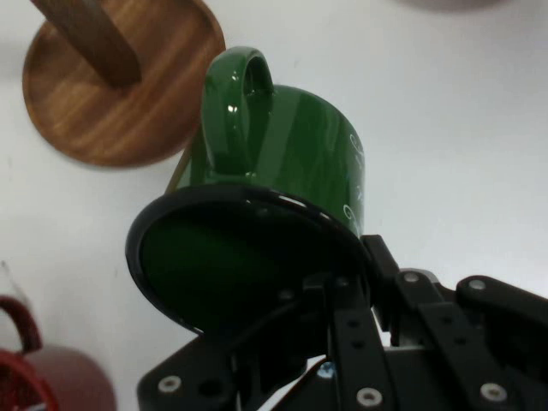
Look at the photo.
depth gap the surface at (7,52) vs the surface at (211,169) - 0.25 metres.
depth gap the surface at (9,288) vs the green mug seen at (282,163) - 0.20 metres.
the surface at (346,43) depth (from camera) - 0.35 metres.
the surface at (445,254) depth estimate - 0.32 metres.
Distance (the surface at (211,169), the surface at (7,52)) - 0.34 metres.
